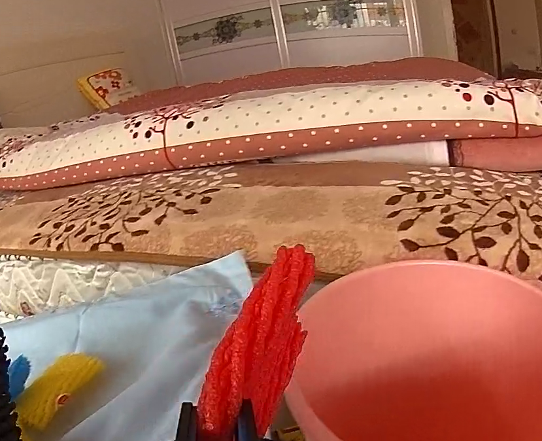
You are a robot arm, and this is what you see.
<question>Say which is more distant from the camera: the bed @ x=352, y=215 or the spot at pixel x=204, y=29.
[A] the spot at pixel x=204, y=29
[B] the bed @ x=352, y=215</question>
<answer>A</answer>
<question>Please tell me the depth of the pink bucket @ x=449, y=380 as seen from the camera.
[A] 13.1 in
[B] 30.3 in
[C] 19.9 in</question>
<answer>A</answer>
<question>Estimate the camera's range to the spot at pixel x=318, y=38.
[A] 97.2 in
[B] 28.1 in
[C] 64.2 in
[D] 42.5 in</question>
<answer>A</answer>
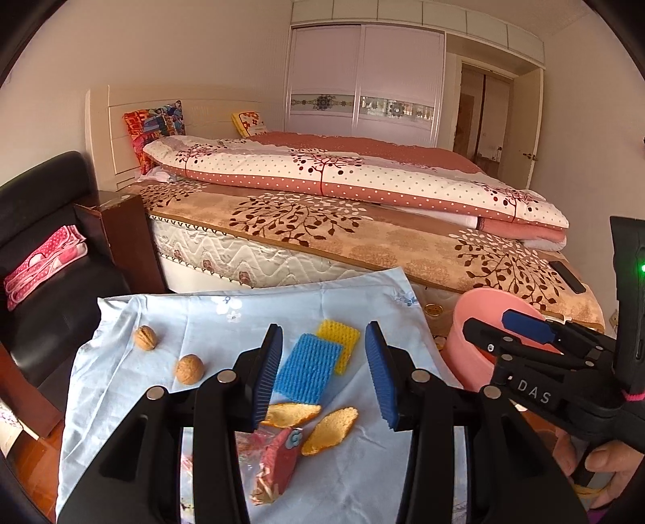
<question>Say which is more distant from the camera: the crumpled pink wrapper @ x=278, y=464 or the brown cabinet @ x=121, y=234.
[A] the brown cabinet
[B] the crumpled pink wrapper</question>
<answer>A</answer>
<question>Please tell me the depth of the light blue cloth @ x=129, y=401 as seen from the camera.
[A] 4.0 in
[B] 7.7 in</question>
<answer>B</answer>
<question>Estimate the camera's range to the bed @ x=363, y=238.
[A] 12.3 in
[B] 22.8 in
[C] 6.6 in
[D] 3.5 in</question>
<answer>B</answer>
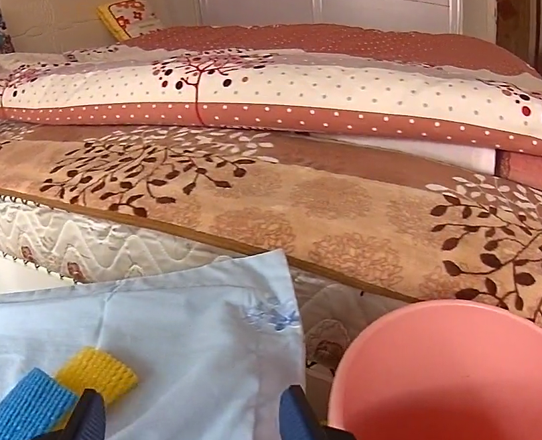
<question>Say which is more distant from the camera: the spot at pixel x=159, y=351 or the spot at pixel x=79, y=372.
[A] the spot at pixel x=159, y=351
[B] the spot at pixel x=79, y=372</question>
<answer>A</answer>
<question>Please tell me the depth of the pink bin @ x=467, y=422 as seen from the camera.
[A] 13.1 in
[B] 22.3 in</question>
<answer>A</answer>
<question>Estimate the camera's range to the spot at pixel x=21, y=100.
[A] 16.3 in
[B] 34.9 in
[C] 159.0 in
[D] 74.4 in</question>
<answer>B</answer>
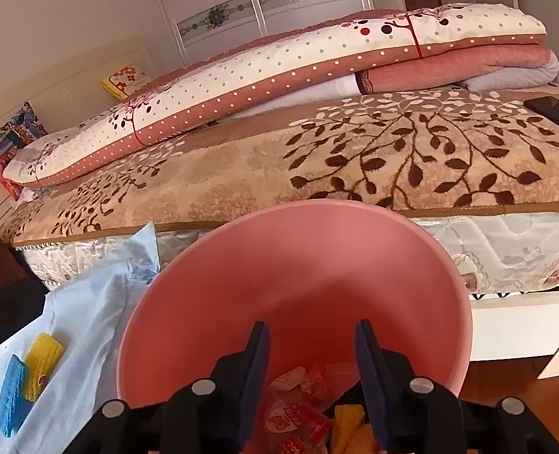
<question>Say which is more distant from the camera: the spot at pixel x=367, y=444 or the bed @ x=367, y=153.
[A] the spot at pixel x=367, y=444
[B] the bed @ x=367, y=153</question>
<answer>B</answer>
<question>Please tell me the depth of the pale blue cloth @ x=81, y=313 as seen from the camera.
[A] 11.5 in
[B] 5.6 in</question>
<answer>A</answer>
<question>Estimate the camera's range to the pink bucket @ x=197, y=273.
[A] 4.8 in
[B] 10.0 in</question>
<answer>B</answer>
